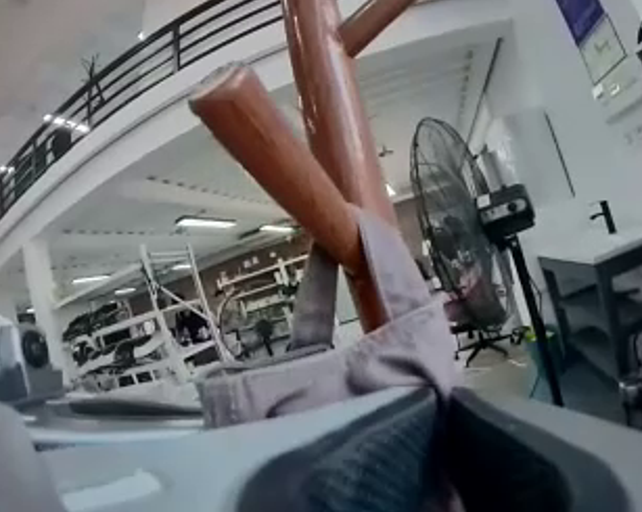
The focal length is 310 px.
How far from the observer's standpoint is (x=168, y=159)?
2801mm

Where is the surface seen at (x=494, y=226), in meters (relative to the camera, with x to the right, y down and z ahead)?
(0.516, -0.087, 0.852)

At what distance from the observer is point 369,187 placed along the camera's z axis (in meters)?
0.137

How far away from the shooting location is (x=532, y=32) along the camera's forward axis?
1.309 m

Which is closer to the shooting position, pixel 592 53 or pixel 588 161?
pixel 592 53

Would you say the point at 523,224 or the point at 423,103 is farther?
the point at 423,103

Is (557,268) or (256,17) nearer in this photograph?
(557,268)

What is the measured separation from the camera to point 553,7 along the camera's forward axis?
3.266 feet

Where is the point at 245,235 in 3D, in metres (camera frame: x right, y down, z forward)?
(-1.047, -0.282, 4.630)

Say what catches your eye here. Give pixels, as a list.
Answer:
- peg (266, 153)

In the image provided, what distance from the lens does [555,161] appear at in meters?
1.540

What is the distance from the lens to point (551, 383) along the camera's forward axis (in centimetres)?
88.8

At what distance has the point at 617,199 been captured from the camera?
103.3cm

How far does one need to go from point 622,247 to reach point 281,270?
12.840 feet

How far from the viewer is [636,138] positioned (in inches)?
30.24

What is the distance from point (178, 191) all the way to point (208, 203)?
43.7cm

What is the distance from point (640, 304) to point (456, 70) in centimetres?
270.7

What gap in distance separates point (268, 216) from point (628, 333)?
161.52 inches
